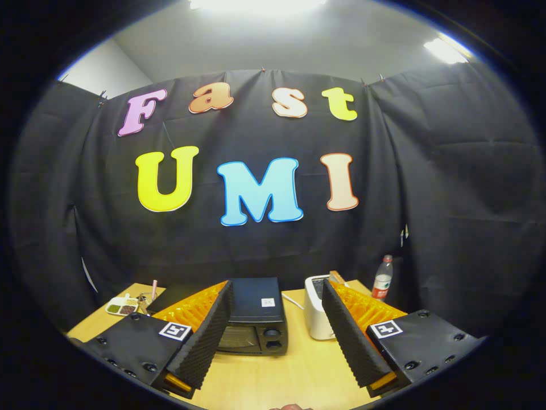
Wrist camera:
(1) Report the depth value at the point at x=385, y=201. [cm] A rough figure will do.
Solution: 88 centimetres.
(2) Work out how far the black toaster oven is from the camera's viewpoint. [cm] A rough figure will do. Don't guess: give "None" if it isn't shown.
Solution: 34 centimetres.
